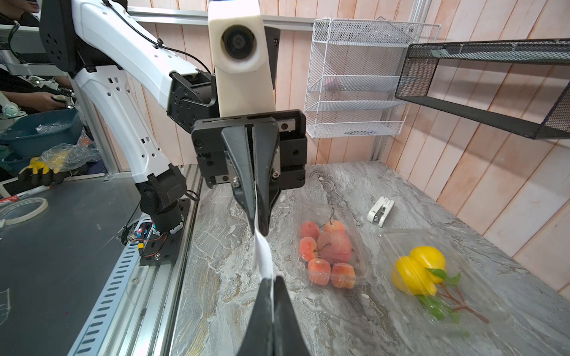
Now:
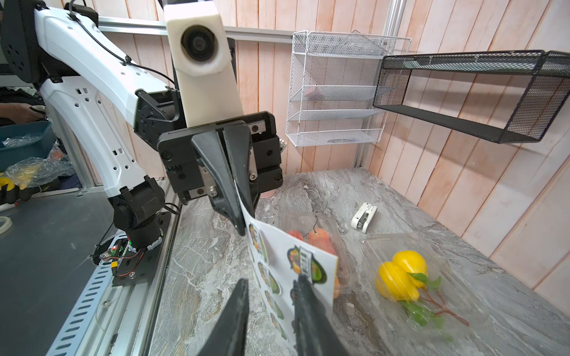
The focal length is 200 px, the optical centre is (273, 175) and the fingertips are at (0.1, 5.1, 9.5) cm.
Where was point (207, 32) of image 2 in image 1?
[247, 32]
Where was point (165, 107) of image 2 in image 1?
[200, 88]
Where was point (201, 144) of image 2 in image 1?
[230, 138]
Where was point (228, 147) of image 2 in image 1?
[254, 146]
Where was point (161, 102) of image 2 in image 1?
[195, 84]
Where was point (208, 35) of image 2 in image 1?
[248, 34]
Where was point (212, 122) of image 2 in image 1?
[244, 115]
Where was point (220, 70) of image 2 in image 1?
[256, 69]
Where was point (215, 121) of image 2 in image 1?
[247, 114]
